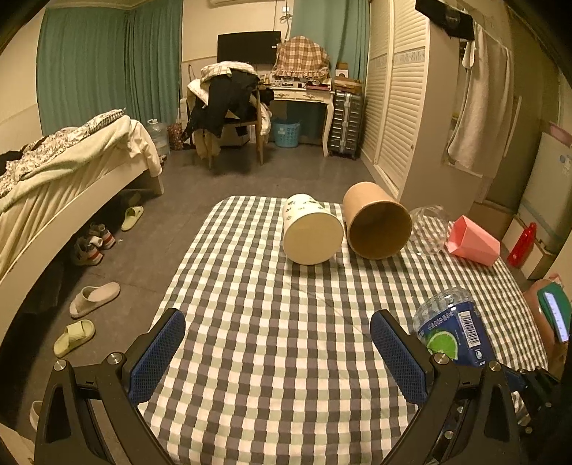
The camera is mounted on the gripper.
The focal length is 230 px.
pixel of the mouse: Not in the image.
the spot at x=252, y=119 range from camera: 1681 millimetres.
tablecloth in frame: Yep.
